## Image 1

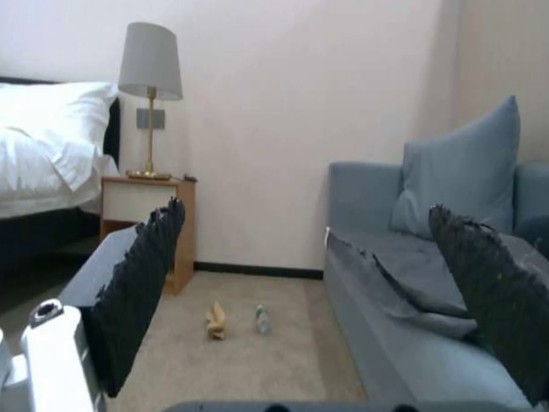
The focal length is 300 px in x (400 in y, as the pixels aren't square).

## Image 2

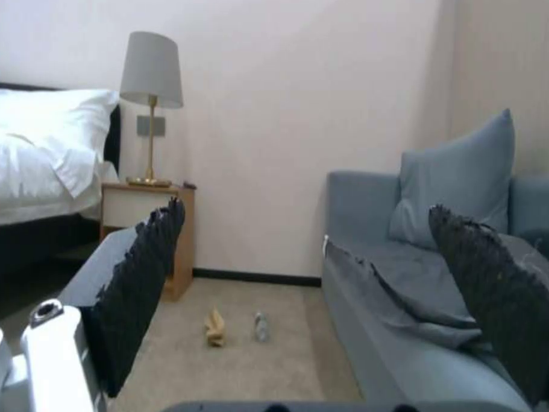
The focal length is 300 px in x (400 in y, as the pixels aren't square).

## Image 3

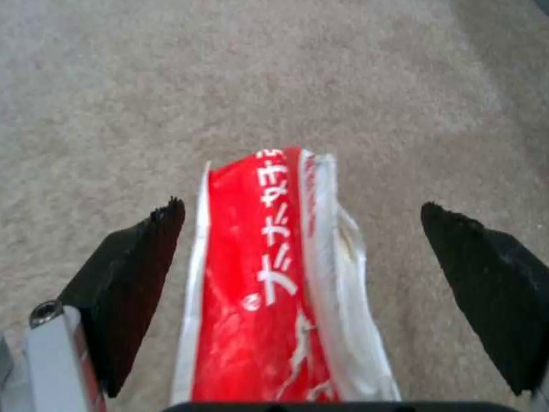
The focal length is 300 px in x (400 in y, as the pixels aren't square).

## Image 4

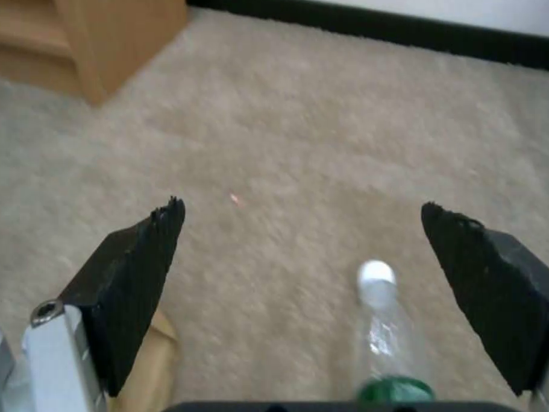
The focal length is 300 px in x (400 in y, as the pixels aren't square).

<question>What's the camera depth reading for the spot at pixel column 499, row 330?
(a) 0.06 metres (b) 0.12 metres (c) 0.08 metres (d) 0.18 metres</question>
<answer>c</answer>
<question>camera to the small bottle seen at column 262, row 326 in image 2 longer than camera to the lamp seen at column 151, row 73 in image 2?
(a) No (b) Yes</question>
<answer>a</answer>
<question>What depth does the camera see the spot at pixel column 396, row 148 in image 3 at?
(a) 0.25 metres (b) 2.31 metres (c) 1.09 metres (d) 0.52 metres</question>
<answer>a</answer>
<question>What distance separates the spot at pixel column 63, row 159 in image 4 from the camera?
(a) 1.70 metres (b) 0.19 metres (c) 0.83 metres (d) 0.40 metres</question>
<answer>d</answer>
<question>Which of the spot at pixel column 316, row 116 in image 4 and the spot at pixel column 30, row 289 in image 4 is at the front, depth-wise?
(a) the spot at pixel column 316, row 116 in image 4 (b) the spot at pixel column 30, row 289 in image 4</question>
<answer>b</answer>
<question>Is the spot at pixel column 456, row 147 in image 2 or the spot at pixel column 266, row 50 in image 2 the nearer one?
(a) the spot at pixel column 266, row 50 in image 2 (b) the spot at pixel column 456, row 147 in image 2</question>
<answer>b</answer>
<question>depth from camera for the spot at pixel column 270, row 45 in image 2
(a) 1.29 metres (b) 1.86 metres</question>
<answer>b</answer>
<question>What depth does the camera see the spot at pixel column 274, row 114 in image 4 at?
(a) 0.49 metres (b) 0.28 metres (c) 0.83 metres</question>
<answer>a</answer>
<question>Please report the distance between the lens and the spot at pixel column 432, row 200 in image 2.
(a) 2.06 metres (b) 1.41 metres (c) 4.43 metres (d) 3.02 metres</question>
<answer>b</answer>
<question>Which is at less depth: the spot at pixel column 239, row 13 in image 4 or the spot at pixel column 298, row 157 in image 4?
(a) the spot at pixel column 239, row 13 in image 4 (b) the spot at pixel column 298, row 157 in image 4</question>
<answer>b</answer>
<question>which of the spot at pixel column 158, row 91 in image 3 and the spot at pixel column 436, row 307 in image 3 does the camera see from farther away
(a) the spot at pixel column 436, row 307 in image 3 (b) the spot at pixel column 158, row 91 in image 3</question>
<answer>b</answer>
